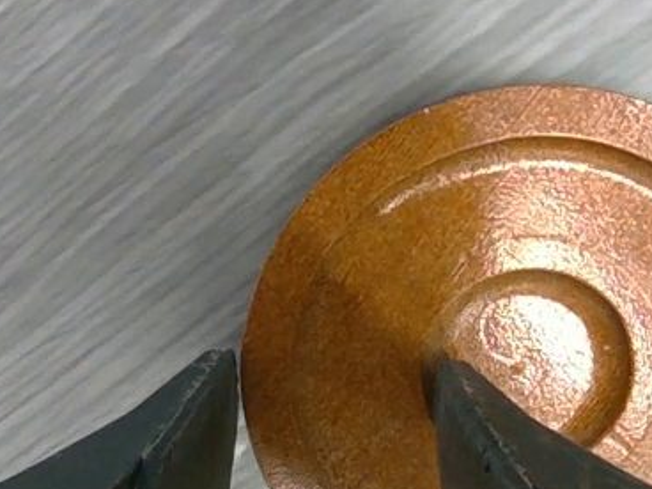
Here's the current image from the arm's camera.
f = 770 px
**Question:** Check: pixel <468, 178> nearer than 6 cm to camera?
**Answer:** no

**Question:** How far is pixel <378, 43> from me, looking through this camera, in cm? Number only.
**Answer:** 14.4

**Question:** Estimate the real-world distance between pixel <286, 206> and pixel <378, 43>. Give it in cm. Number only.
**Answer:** 3.5

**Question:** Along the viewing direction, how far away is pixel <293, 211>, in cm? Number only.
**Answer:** 15.1

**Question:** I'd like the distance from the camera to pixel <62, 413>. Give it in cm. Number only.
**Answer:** 16.2

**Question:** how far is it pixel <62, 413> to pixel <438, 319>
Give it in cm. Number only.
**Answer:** 8.2

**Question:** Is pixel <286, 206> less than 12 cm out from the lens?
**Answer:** no

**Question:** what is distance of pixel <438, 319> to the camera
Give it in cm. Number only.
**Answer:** 14.4

